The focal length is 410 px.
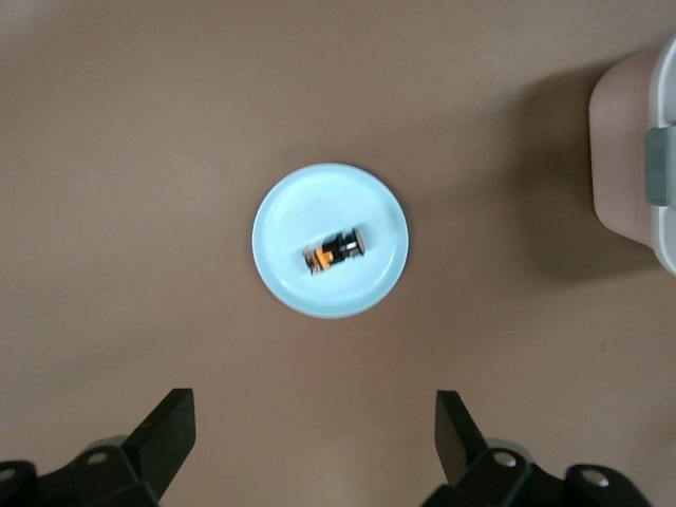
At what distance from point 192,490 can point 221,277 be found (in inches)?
13.37

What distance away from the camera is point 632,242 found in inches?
20.09

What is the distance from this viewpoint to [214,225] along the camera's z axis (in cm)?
50.0

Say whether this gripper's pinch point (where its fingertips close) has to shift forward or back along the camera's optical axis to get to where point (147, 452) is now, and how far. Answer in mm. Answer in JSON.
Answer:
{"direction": "back", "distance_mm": 49}

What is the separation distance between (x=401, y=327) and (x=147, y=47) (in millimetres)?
447

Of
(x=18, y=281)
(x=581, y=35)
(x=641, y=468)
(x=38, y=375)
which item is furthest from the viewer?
(x=641, y=468)

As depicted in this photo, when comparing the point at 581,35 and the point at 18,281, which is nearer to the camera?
the point at 581,35

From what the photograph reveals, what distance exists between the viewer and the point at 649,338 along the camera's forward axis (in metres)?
0.544

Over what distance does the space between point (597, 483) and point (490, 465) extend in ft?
0.076

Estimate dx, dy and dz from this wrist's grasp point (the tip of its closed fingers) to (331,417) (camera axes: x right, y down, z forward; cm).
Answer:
(-0.4, 16.1, 40.7)

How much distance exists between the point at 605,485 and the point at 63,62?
0.580 metres

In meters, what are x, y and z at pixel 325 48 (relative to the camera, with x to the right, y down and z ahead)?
(-0.017, -0.232, 0.450)

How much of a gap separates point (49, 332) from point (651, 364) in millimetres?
811

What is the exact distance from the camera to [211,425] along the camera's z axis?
0.573 meters

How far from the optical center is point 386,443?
0.583m

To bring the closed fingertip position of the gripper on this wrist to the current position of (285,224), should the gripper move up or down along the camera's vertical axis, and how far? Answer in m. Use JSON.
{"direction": "up", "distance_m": 0.103}

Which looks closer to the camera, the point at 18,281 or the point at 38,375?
the point at 18,281

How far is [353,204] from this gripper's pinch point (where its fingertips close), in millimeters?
349

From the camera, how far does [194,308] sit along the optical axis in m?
0.528

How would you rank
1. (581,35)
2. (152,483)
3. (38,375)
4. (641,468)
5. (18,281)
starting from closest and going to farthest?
(152,483), (581,35), (18,281), (38,375), (641,468)

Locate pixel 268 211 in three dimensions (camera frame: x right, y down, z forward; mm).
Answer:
(-86, -55, 488)

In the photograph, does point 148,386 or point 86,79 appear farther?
point 148,386

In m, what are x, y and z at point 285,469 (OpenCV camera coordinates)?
(-0.081, 0.309, 0.594)

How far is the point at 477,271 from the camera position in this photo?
51.9cm

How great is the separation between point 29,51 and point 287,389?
1.646ft

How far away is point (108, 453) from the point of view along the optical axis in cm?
10.6

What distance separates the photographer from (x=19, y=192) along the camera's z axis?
488mm
